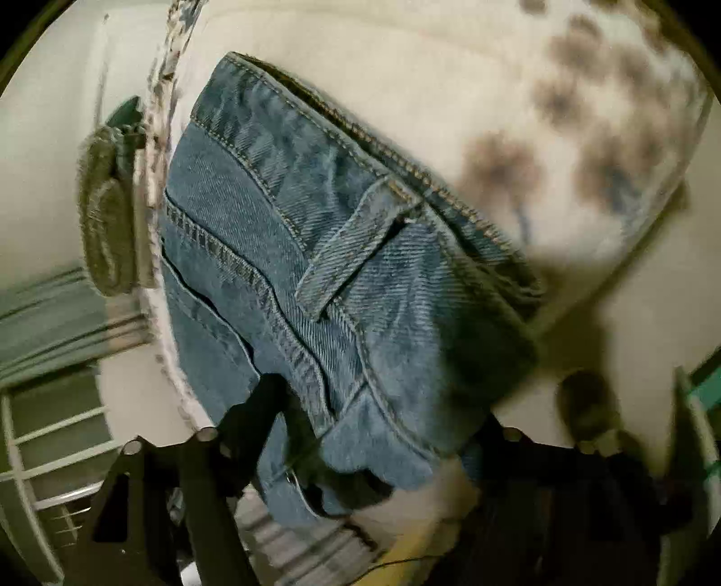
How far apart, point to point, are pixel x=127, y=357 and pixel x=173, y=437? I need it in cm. 61.0 centimetres
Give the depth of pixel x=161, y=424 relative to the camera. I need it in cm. 131.9 centimetres
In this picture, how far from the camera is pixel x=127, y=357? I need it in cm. 133.3 centimetres
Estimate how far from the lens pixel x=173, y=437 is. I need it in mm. 1329 millimetres
